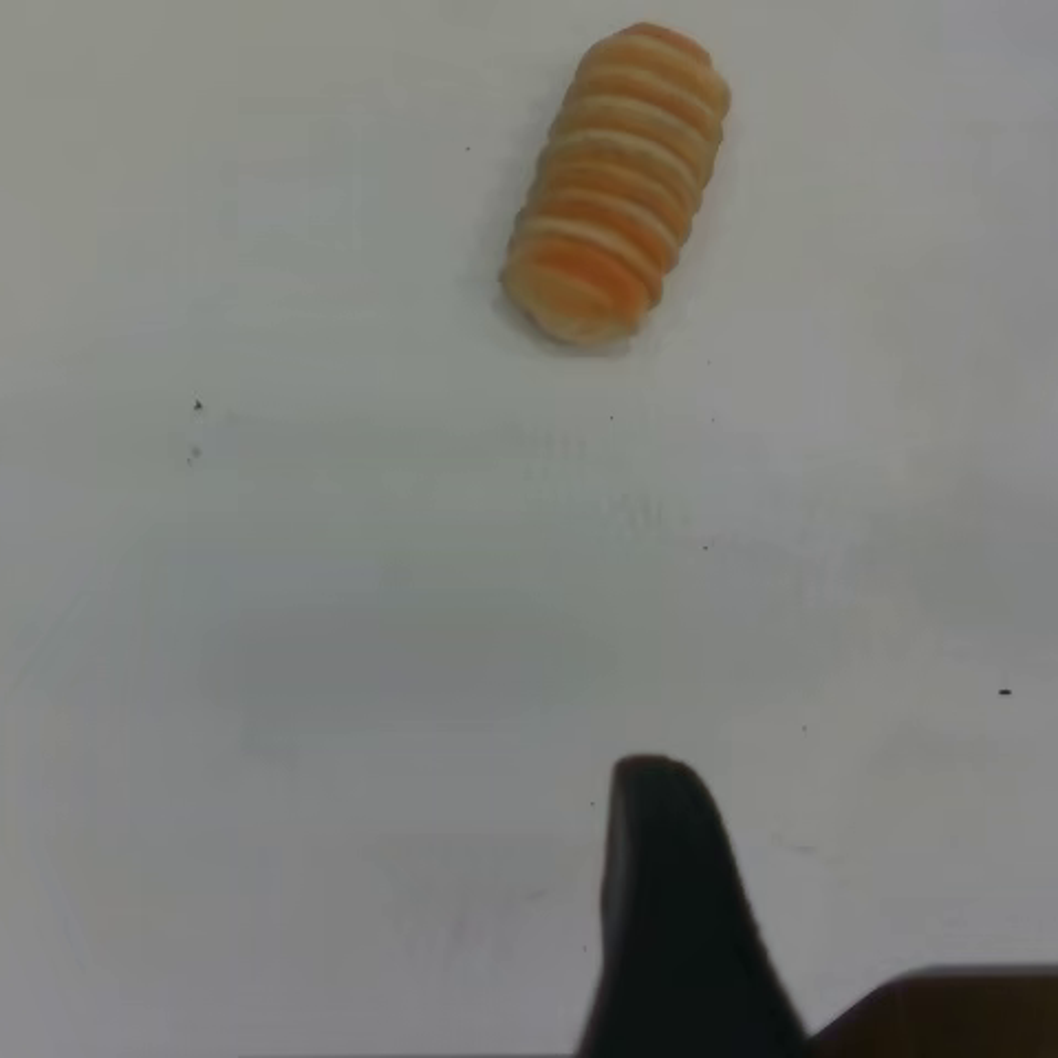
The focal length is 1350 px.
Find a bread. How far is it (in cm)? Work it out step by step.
Pixel: (635, 131)
Endpoints: (540, 157), (693, 213)
Apparent size = √((693 − 540)² + (213 − 157)²) = 163 px
Physical size ≈ 6.2 cm
Depth = focal length × physical size / apparent size = 1350 × 6.2 / 163 = 51.3 cm
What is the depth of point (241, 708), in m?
0.45
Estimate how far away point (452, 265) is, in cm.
52.8
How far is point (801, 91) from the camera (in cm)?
56.8
